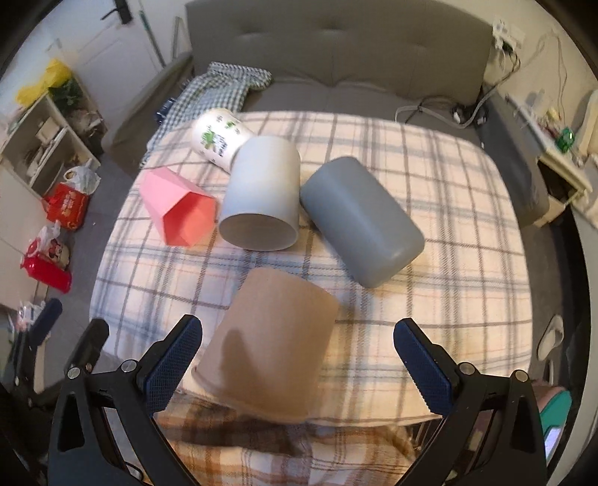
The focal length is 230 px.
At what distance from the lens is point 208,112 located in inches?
8.92

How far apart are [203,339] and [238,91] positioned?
729 mm

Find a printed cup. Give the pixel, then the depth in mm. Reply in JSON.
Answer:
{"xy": [219, 137], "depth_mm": 219}

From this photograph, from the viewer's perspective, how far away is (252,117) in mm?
318

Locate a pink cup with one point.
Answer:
(179, 209)

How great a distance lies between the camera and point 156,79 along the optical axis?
0.59 metres

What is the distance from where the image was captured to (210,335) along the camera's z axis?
0.647 feet

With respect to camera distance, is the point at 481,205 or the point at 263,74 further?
the point at 263,74

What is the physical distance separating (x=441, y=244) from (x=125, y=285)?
14.72 inches

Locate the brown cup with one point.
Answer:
[269, 344]

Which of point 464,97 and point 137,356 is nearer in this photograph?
point 137,356

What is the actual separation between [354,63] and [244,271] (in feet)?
2.67

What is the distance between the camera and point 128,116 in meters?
0.52

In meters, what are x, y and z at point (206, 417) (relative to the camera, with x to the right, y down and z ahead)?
(-0.092, 0.165, 0.171)

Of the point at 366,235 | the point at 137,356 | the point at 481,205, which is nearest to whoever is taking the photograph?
the point at 366,235

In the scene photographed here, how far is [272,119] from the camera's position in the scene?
1.021 ft

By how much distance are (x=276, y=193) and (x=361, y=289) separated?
0.12 metres

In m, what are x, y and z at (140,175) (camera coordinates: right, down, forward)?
(-0.253, -0.121, 0.290)

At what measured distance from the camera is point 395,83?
0.61 metres

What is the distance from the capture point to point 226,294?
213 millimetres
